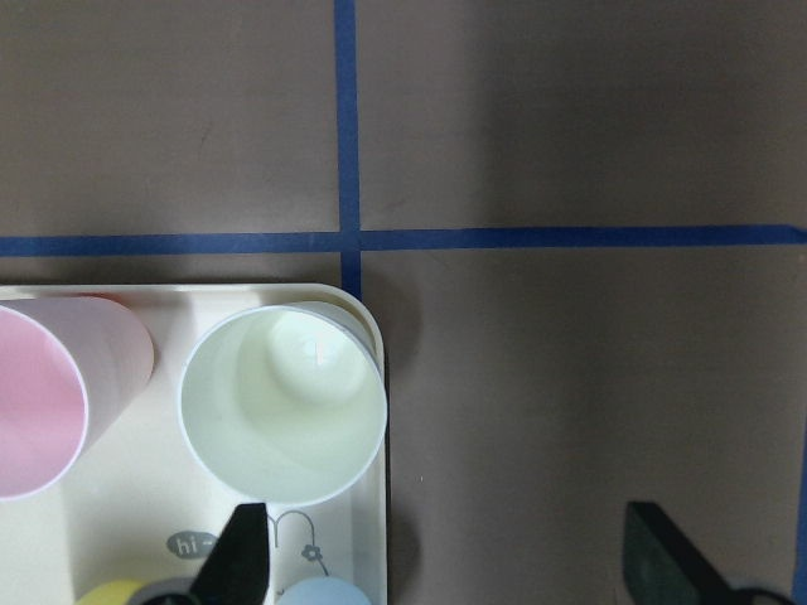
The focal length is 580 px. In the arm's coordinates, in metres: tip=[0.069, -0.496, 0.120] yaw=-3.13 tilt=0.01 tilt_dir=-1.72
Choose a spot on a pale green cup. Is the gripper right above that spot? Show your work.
Pale green cup: pixel (279, 406)
Where the gripper would land: (432, 387)
Offset right in the picture ≈ -0.077 m
Offset up in the picture ≈ -0.006 m
Picture right, in the arm's axes = (cos(yaw), sin(yaw)) = (cos(-3.13), sin(-3.13)) = (-1.000, -0.012)
Picture up, in the arm's axes = (-sin(yaw), cos(yaw)) = (0.012, -1.000)
Move = offset right · picture right + offset up · picture up = -0.077 · (-1.000, -0.012) + (-0.006) · (0.012, -1.000) = (0.077, 0.007) m
New position = tip + move = (0.069, -0.496) + (0.077, 0.007) = (0.146, -0.489) m
Distance to move = √(0.077² + 0.007²) = 0.077 m
Lined up (within 0.02 m)? 0.077 ≥ 0.02, so no
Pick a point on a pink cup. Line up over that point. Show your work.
Pink cup: pixel (46, 391)
Where the gripper would land: (432, 387)
Offset right in the picture ≈ -0.185 m
Offset up in the picture ≈ 0.007 m
Picture right, in the arm's axes = (cos(yaw), sin(yaw)) = (cos(-3.13), sin(-3.13)) = (-1.000, -0.012)
Picture up, in the arm's axes = (-sin(yaw), cos(yaw)) = (0.012, -1.000)
Move = offset right · picture right + offset up · picture up = -0.185 · (-1.000, -0.012) + 0.007 · (0.012, -1.000) = (0.185, -0.005) m
New position = tip + move = (0.069, -0.496) + (0.185, -0.005) = (0.254, -0.501) m
Distance to move = √(0.185² + (-0.005)²) = 0.185 m
Lined up before moving (within 0.02 m)? 0.185 ≥ 0.02, so no
